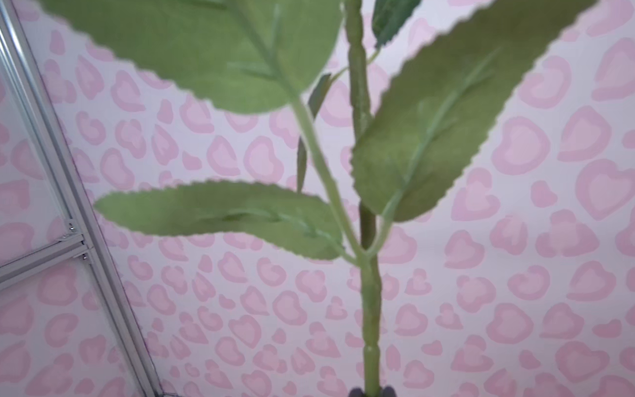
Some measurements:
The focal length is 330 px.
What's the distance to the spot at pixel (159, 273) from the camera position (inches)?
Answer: 28.8in
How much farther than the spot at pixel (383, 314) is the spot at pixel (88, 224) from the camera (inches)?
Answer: 6.5in
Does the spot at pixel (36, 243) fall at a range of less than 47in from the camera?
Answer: yes
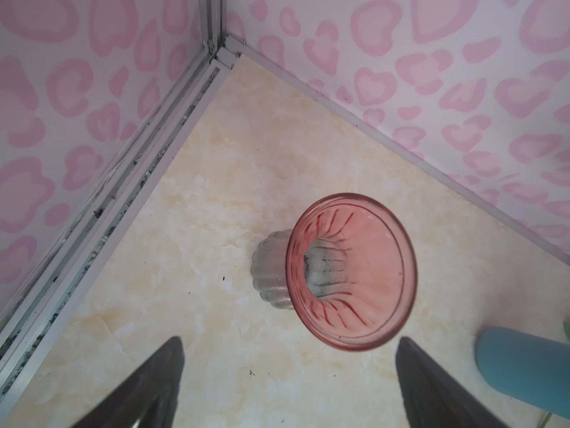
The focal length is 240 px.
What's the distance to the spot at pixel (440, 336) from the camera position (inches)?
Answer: 16.1in
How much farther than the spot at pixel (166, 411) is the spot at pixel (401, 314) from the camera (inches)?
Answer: 3.2in
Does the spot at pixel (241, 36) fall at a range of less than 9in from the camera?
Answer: no
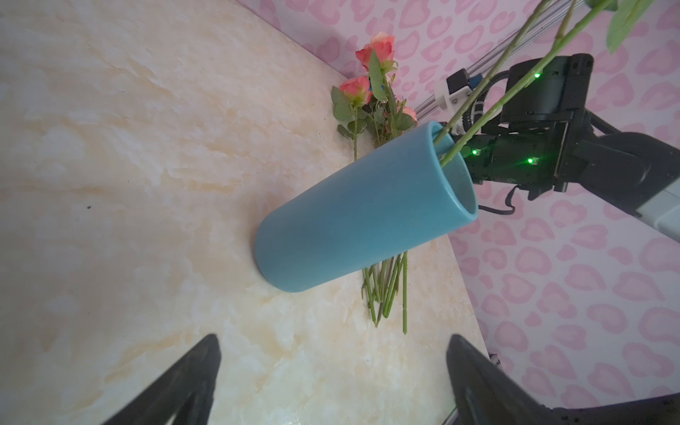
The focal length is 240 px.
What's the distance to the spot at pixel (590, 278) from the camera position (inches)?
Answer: 21.5in
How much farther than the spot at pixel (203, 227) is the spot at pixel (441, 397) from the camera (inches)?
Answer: 6.7in
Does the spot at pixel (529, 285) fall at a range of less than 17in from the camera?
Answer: no
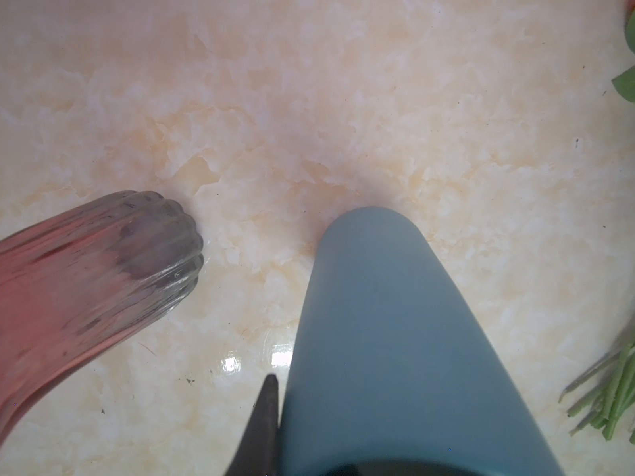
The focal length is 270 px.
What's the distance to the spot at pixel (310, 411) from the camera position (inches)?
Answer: 2.8in
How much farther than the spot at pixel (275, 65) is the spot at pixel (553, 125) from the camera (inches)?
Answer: 2.1in
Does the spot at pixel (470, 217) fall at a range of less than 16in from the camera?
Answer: yes
